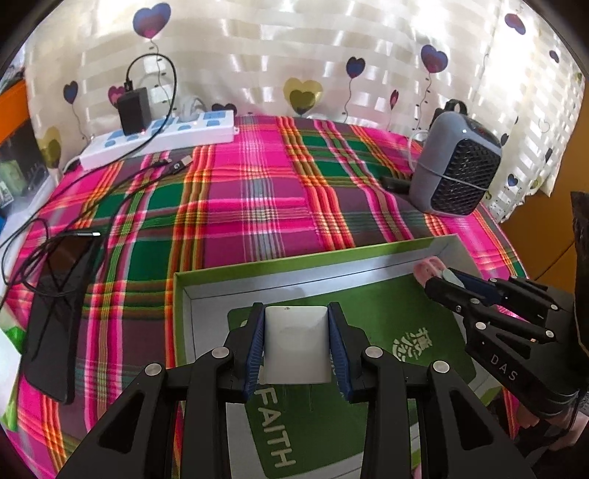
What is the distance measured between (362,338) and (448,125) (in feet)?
0.712

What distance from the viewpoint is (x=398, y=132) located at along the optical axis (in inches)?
16.56

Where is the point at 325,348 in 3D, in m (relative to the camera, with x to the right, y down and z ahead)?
(0.015, 0.047, 0.101)

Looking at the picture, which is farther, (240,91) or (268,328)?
(240,91)

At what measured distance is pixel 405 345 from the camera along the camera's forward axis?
0.474 ft

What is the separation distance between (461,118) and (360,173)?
0.151 meters

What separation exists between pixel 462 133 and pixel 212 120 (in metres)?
0.311

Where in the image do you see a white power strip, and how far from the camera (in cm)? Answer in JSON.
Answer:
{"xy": [158, 138], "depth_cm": 24.0}

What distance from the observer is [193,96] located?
289mm

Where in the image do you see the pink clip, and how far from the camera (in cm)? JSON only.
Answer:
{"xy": [427, 267], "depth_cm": 16.1}

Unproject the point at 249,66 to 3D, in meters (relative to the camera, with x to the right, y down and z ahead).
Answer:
(-0.071, -0.294, 0.269)

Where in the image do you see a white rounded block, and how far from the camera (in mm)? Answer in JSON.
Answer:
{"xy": [296, 343], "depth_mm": 100}

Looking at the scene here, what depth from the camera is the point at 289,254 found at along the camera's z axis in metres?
0.182

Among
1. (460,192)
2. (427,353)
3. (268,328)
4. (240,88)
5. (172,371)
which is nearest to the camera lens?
(172,371)

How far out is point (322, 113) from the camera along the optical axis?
37.0 centimetres

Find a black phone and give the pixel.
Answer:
(55, 317)

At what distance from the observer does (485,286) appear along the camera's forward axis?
12.6 centimetres

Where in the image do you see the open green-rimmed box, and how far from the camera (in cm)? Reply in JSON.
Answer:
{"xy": [294, 264], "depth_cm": 14.1}

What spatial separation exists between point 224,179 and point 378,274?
0.589ft

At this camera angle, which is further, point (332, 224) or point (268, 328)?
point (332, 224)

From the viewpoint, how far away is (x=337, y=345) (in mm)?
86

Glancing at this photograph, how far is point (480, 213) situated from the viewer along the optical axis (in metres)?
0.291
